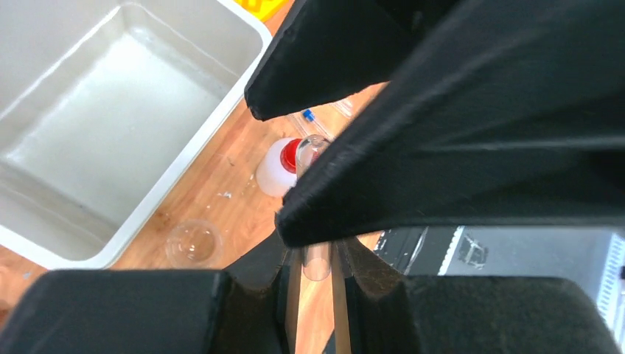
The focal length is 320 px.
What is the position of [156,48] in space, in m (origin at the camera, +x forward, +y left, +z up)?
(0.429, 0.220, 0.180)

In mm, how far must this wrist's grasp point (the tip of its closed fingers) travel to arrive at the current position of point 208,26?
312

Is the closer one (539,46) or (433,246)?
(539,46)

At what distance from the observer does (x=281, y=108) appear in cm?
10.3

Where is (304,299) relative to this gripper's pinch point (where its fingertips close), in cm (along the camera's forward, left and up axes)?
(29.1, 1.8, -14.6)

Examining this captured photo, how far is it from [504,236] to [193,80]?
57.3 centimetres

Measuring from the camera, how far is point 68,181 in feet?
1.225

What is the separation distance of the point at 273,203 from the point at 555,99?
0.414 meters

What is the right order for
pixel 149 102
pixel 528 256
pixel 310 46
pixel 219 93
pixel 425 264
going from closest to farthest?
pixel 310 46 < pixel 149 102 < pixel 219 93 < pixel 425 264 < pixel 528 256

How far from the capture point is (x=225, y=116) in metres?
0.303

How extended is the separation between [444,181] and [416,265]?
47.5cm

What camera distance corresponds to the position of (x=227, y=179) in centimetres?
43.4

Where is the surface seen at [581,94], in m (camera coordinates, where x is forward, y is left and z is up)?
(0.048, -0.040, 0.013)

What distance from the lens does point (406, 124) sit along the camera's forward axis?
0.172 ft

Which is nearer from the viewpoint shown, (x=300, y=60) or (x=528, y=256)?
(x=300, y=60)

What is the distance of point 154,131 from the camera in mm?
412

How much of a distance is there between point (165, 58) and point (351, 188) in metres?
0.460

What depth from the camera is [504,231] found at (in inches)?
22.31

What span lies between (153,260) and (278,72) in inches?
14.83

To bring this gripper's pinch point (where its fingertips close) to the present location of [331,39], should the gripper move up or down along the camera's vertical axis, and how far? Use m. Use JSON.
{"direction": "up", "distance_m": 0.059}

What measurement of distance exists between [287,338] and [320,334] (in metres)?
0.404

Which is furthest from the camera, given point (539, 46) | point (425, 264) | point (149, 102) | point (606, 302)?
point (606, 302)

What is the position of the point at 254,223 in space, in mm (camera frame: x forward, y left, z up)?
(436, 87, -58)

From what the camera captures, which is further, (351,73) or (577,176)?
(351,73)

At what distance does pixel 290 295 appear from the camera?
0.077 meters

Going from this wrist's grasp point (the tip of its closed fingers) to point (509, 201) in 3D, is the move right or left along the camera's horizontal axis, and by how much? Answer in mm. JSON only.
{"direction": "right", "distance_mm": 41}

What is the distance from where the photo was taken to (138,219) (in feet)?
0.866
